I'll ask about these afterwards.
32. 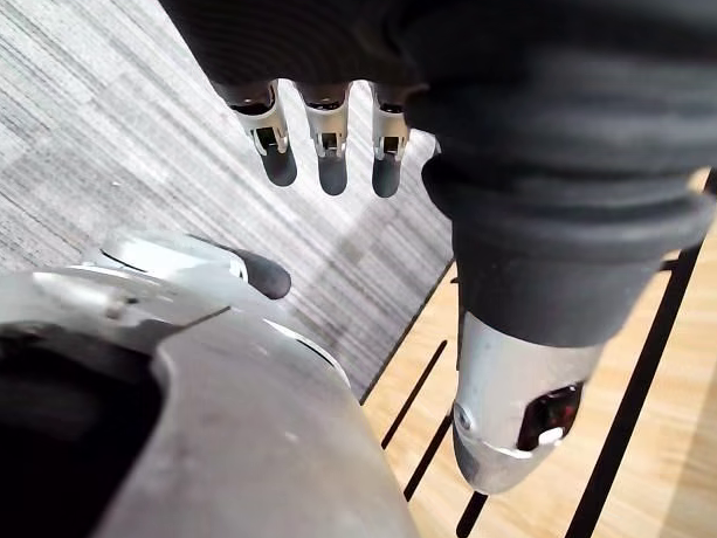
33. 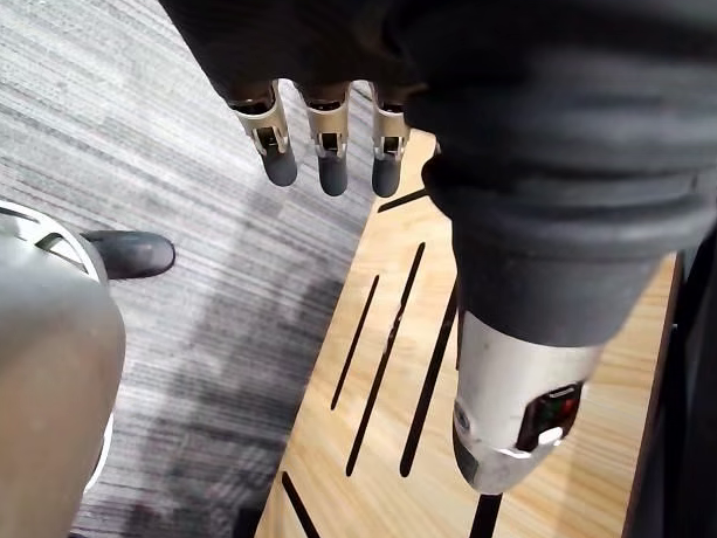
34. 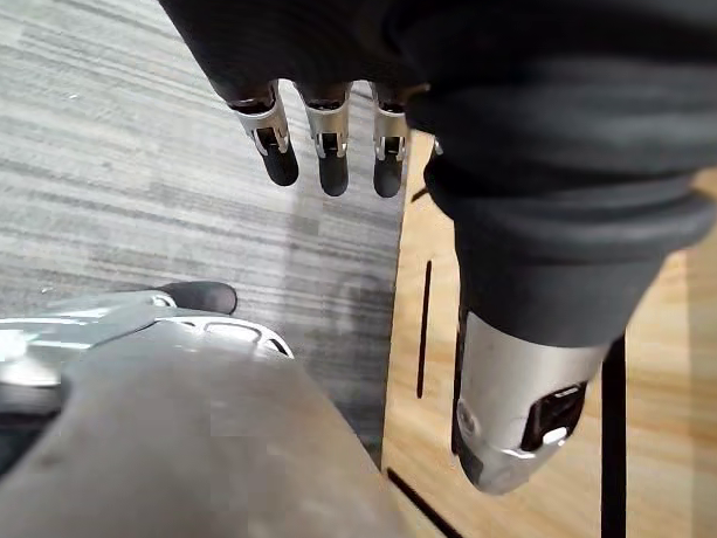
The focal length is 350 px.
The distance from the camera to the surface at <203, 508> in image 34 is 12.3 cm.
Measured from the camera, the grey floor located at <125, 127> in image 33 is 58.7 cm away.
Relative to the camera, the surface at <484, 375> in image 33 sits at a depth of 7.7 cm.
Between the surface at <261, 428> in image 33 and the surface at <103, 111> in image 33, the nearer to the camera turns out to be the surface at <103, 111> in image 33.
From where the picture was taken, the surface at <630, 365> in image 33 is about 20.7 cm away.
